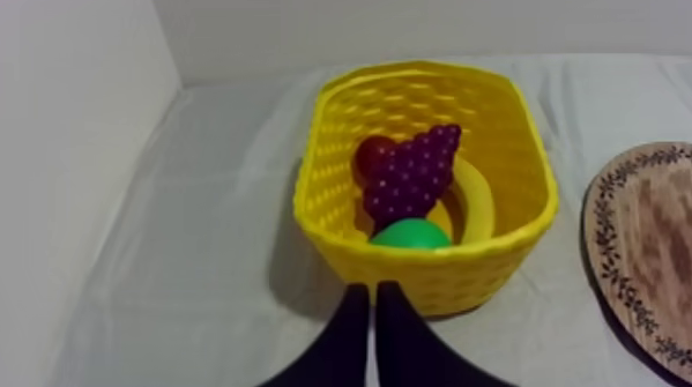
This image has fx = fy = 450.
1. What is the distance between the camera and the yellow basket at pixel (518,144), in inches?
14.4 in
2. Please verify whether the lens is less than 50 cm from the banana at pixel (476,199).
Yes
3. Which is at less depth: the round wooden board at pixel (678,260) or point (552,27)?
The round wooden board at pixel (678,260)
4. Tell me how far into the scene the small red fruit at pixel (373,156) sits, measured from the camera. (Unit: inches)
16.8 in
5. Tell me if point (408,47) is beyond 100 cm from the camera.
No
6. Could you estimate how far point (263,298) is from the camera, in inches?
15.1 in
